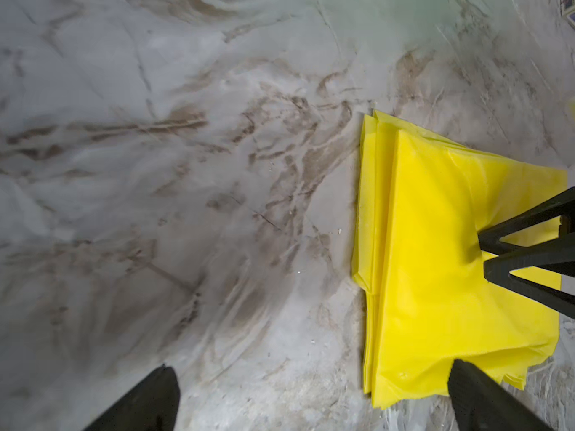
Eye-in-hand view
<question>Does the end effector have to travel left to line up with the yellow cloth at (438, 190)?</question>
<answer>no</answer>
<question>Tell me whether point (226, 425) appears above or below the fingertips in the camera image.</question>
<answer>below</answer>
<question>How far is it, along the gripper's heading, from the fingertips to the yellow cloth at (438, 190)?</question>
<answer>0.130 meters</answer>
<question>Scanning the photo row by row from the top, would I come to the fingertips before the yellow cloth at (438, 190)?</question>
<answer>no</answer>
